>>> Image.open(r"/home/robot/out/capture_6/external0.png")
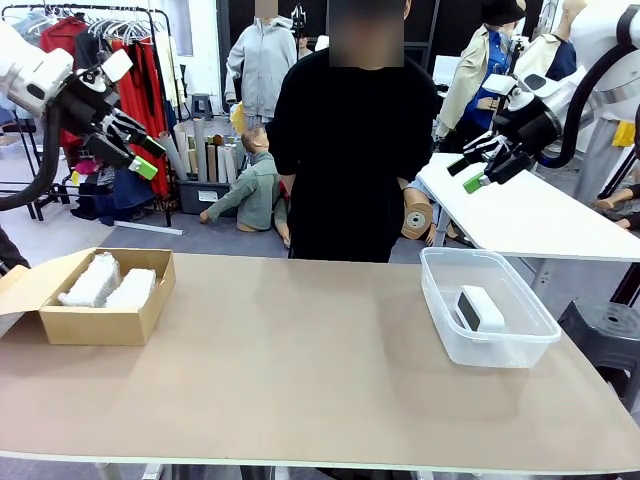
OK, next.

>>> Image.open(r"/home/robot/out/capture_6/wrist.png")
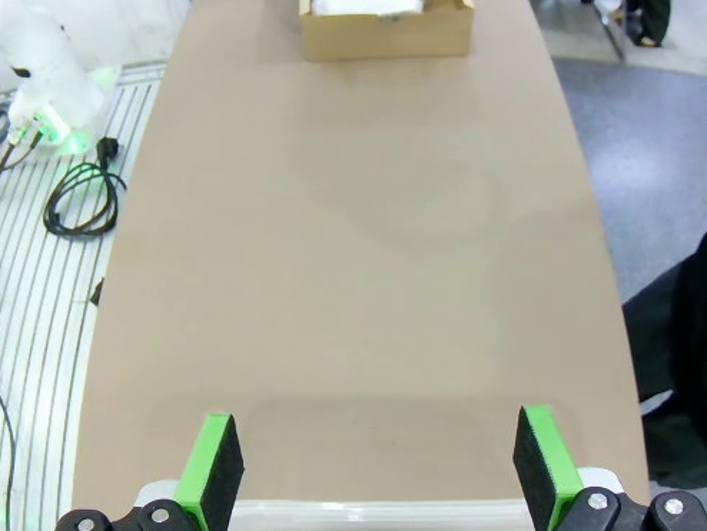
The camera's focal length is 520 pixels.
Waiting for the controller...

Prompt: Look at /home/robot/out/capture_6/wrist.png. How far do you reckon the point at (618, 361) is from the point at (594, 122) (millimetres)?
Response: About 1621 mm.

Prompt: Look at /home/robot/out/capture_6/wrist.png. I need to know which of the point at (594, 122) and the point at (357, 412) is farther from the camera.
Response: The point at (594, 122).

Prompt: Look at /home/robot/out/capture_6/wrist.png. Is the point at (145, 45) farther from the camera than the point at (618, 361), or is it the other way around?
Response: The point at (145, 45).

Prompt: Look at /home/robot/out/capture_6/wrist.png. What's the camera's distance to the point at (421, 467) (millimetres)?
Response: About 465 mm.

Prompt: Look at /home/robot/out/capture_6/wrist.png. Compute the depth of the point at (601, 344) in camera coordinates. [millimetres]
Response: About 510 mm.

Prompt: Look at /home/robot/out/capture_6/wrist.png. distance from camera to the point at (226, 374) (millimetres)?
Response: About 521 mm.

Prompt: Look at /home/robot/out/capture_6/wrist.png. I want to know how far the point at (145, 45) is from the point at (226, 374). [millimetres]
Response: About 1869 mm.

